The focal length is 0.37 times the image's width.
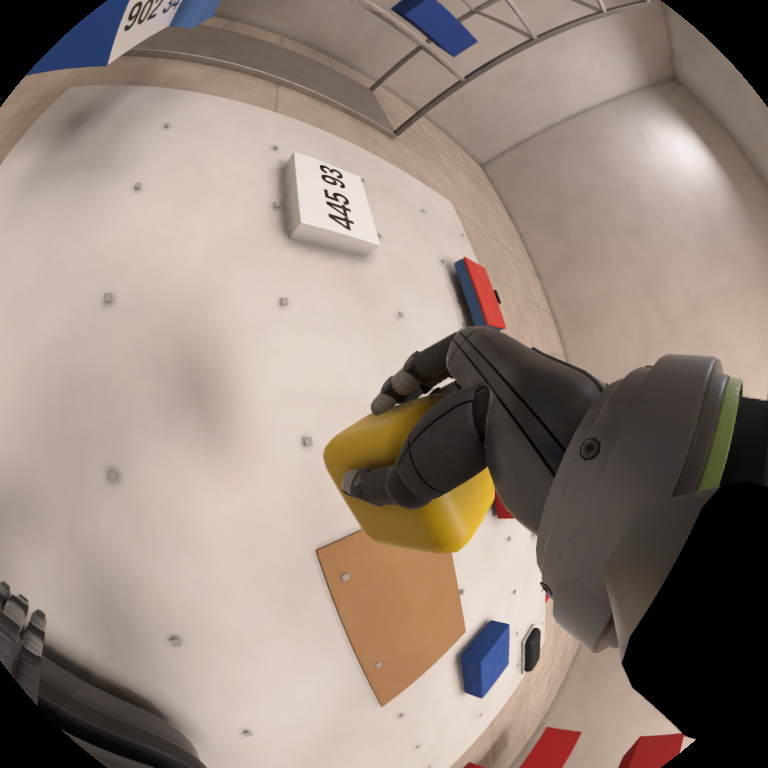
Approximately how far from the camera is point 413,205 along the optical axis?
0.79m

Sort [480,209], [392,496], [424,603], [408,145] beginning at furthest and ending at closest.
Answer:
[480,209] > [408,145] > [424,603] > [392,496]

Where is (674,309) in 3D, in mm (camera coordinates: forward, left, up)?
(1259, -2132, 547)

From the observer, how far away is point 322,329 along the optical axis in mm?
442

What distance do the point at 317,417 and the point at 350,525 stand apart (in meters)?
0.17

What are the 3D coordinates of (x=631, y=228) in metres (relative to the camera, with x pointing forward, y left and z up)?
(1.389, -1.935, 1.216)

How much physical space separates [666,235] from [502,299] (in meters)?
1.79

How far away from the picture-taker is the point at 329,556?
34.4 cm

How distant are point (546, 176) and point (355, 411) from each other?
109.89 inches

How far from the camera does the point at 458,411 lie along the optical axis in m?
0.08

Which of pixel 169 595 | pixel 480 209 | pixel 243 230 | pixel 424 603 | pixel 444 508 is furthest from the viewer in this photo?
pixel 480 209

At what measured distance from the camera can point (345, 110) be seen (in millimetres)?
739

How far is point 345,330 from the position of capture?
1.556ft

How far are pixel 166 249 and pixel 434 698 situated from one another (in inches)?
40.05

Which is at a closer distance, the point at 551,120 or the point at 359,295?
the point at 359,295

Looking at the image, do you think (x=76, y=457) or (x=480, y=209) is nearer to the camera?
(x=76, y=457)

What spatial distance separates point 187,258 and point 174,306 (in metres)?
0.08

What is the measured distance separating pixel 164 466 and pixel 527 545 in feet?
3.31

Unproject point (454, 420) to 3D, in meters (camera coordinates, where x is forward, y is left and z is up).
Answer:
(0.076, -0.019, -0.010)

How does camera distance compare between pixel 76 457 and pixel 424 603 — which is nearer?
pixel 76 457

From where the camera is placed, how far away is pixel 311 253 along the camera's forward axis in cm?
46.3

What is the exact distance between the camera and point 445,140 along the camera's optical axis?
1.66 m

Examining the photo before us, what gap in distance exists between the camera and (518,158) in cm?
193.5
